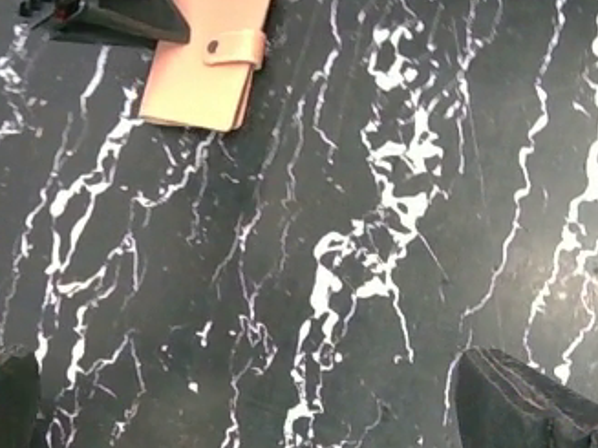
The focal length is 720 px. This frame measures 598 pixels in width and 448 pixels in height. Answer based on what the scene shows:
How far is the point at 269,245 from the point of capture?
1.476 feet

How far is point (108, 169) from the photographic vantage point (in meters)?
0.515

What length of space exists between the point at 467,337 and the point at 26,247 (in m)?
0.328

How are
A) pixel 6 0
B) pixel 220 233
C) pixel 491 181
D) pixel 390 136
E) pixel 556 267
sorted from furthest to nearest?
pixel 6 0 → pixel 220 233 → pixel 390 136 → pixel 491 181 → pixel 556 267

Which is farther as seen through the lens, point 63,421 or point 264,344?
point 63,421

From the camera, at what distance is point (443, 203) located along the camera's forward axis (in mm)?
413

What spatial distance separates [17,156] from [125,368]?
19.7 centimetres

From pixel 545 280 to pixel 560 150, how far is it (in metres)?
0.071

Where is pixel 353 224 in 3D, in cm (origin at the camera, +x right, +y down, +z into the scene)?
(3.2, 0.1, 43.1)

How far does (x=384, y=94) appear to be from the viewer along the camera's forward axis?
44.3cm

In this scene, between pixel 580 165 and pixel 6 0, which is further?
pixel 6 0

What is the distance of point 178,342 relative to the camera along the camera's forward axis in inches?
18.11

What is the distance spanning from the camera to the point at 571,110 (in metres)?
0.397

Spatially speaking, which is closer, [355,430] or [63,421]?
[355,430]

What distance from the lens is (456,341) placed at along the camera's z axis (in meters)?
0.392

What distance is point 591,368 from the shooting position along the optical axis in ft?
1.187

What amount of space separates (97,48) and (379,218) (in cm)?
26.3

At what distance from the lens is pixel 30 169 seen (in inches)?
21.44

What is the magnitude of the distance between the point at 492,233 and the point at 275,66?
18.1cm

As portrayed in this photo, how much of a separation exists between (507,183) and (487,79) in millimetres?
64

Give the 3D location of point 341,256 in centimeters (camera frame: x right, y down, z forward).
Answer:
(2.5, 2.0, 42.9)

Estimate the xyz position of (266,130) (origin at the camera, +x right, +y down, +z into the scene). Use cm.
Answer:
(-2.1, -5.9, 47.0)

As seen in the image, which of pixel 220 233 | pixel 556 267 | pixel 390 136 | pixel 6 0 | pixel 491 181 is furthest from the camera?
pixel 6 0
